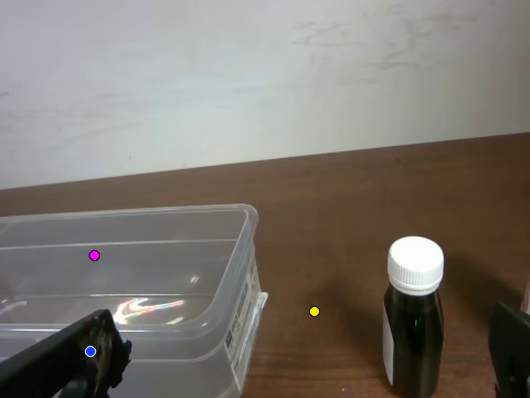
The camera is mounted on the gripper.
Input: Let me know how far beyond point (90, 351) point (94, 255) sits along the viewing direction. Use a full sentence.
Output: Point (94, 255) is farther from the camera than point (90, 351) by 27.7 centimeters.
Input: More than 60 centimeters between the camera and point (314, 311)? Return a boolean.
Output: false
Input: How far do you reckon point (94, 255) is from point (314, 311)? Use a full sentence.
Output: In the real scene, point (94, 255) and point (314, 311) are separated by 21.9 centimeters, point to point.
